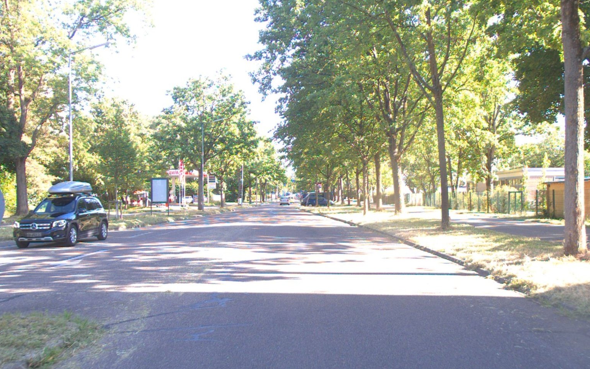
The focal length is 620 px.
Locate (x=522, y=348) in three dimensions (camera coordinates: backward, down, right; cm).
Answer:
(-617, 157, 229)

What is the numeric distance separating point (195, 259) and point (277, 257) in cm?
202

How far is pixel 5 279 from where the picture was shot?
11.9 meters

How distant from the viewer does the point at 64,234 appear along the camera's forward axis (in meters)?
20.8

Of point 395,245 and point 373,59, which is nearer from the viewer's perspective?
point 395,245

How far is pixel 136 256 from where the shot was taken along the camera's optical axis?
15.7m

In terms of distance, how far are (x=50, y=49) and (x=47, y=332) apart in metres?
43.0

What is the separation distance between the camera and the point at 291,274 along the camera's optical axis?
1225cm

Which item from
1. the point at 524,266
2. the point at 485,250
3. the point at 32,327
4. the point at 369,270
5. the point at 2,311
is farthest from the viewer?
the point at 485,250

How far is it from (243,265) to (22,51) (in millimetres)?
28799

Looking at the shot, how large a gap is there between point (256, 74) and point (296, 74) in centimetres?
588

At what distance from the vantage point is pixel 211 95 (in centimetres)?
6664

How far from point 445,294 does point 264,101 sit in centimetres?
2635

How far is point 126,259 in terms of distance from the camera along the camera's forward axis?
49.7 ft

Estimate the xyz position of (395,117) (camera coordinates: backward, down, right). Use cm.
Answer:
(-3596, -370, 586)

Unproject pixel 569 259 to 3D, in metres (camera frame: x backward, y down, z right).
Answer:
(-11.73, 1.37, 5.28)

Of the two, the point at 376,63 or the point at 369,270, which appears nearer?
the point at 369,270

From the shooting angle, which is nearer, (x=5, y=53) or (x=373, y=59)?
(x=373, y=59)

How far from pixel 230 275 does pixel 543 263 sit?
19.5 ft

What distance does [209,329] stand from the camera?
280 inches

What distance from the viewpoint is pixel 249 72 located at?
114 feet

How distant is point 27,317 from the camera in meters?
7.41

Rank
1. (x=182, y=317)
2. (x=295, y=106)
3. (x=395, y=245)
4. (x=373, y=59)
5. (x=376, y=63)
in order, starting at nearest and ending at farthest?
1. (x=182, y=317)
2. (x=395, y=245)
3. (x=373, y=59)
4. (x=376, y=63)
5. (x=295, y=106)
